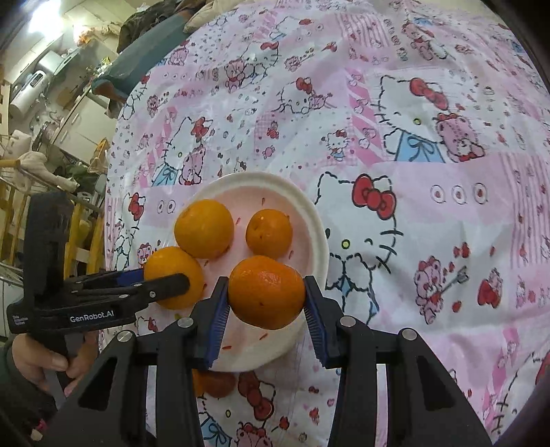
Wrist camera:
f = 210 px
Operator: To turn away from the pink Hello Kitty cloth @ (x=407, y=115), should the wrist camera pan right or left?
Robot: Left.
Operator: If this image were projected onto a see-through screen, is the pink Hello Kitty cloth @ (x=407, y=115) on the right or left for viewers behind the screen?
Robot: Left.
